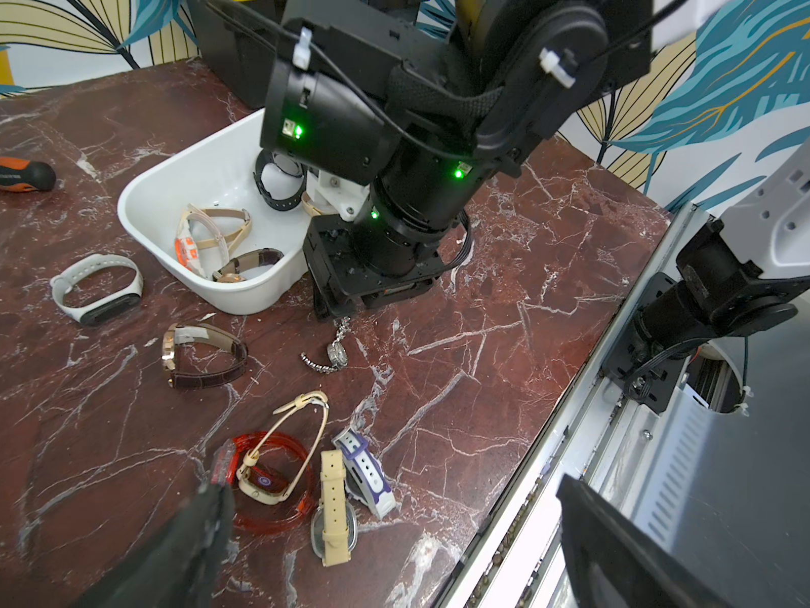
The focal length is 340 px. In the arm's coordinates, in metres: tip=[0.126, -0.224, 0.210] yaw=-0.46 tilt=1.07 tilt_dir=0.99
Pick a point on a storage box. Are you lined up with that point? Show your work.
Storage box: pixel (134, 210)
Going straight down, the gripper lands at: (342, 523)
Error right in the picture ≈ -0.209 m
Error up in the picture ≈ 0.229 m
Picture right, in the arm's axes = (cos(yaw), sin(yaw)) = (cos(-0.46), sin(-0.46)) = (0.896, -0.444)
Picture up, in the arm's axes = (-sin(yaw), cos(yaw)) = (0.444, 0.896)
Move = error right × picture right + error up × picture up = -0.209 × (0.896, -0.444) + 0.229 × (0.444, 0.896) = (-0.086, 0.298) m
New position = tip + move = (0.126, -0.224) + (-0.086, 0.298) = (0.040, 0.074) m
Length of the move = √((-0.086)² + 0.298²) = 0.310 m
Lined up (within 0.02 m)? 0.310 ≥ 0.02, so no
